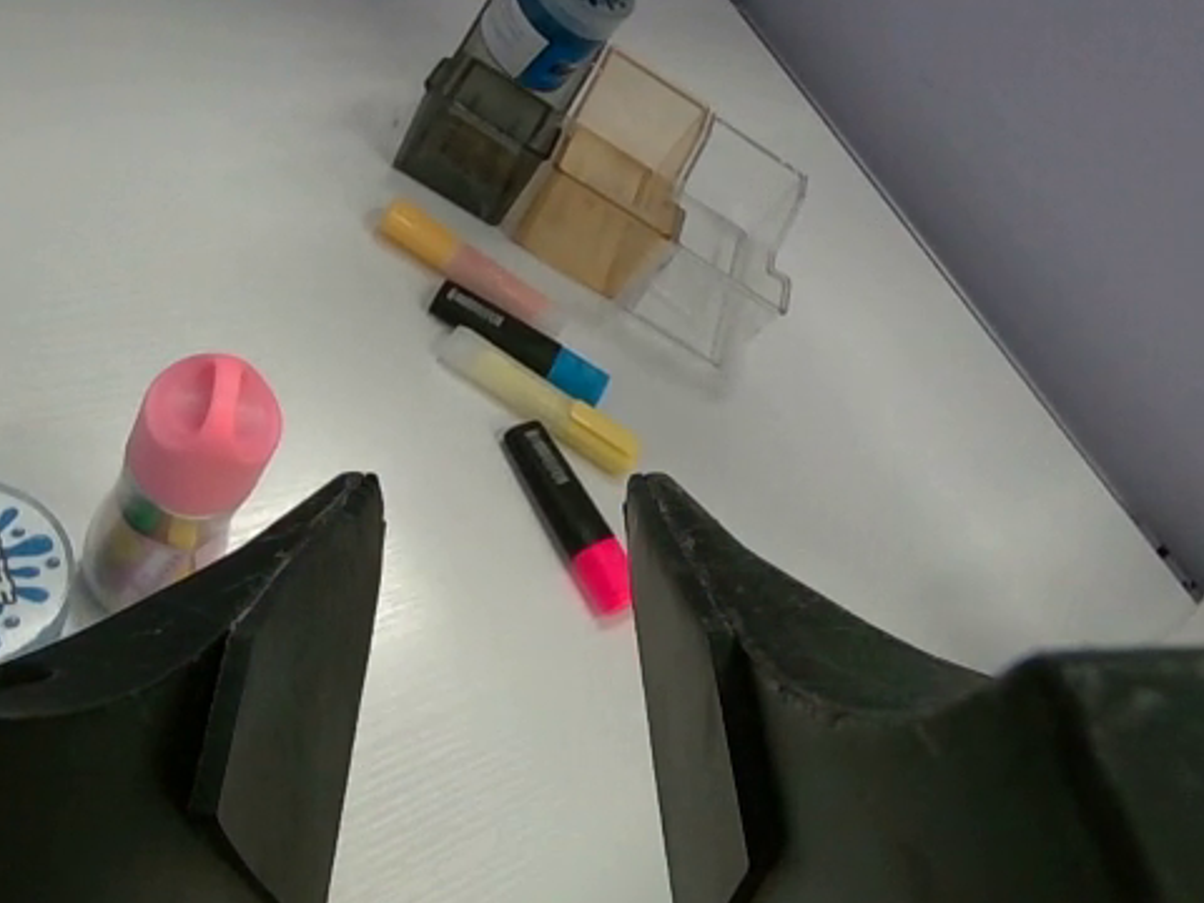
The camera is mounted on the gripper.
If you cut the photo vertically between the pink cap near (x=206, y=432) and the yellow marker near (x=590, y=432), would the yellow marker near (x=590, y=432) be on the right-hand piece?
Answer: yes
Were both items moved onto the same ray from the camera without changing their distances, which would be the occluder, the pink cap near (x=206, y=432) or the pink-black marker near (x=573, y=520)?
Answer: the pink cap
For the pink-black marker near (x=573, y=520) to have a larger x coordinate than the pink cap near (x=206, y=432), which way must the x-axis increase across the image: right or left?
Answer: right
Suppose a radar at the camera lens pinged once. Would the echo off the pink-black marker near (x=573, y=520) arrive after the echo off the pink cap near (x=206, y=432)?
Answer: yes
